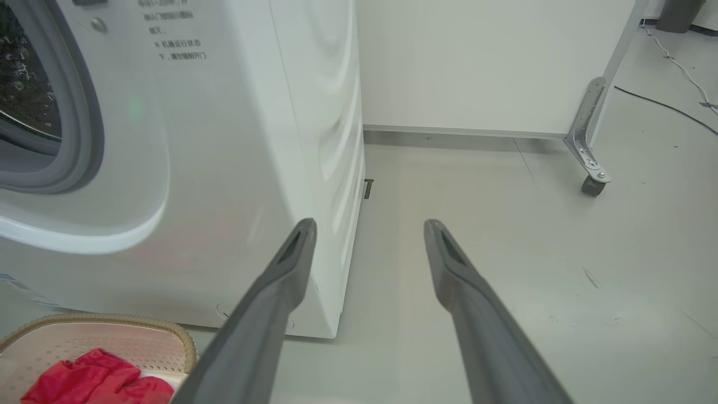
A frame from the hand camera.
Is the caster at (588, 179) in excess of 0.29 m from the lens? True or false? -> True.
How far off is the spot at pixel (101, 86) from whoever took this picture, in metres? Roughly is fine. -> Roughly 0.18 m.
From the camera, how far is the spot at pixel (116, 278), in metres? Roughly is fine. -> Roughly 0.34 m.
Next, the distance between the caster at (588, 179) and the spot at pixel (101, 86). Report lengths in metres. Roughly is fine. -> Roughly 0.84 m.
